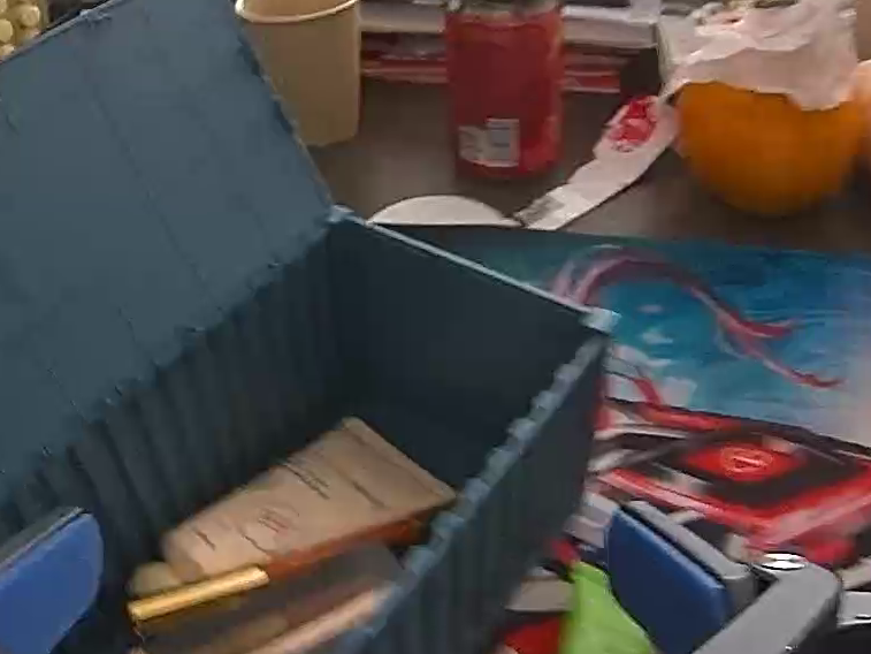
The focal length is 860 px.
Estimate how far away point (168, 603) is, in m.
0.25
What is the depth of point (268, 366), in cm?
30.4
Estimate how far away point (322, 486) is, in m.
0.30
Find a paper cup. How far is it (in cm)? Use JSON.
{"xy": [303, 54], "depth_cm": 49.2}
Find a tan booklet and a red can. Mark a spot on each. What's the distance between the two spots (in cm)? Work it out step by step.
Tan booklet: pixel (321, 491), depth: about 29.8 cm
Red can: pixel (503, 71), depth: about 43.7 cm
Offset in the image plane: about 20.9 cm
Depth offset = 43.7 - 29.8 = 13.9 cm
Distance = sqrt(offset in the image plane^2 + depth offset^2) = sqrt(20.9^2 + 13.9^2) = 25.1 cm
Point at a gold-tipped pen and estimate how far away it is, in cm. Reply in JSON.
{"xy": [199, 595], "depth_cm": 25.3}
